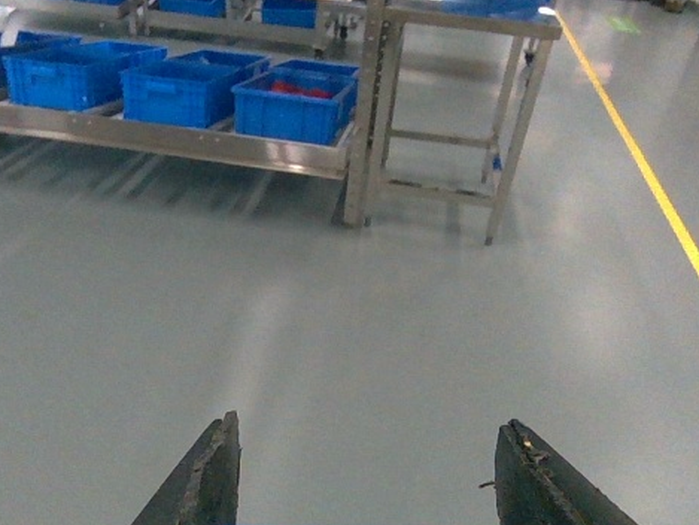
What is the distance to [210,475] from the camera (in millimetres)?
73

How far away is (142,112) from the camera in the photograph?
6.986 ft

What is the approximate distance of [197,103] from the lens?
2088mm

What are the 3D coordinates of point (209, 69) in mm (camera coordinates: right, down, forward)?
(-563, -768, 2446)

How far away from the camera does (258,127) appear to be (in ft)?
6.785

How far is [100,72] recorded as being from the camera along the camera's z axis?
7.244 ft

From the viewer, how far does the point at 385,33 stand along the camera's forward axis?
212.1cm

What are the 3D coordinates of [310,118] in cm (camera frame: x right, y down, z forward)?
(-13.1, -47.0, 202.4)

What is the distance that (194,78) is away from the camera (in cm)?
245.3

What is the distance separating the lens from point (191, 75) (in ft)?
8.041

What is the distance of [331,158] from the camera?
205.7cm

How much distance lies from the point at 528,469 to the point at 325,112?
1.996m

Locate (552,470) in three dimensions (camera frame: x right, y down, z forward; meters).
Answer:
(0.027, 0.027, 0.079)

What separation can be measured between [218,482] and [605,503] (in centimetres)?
4.7
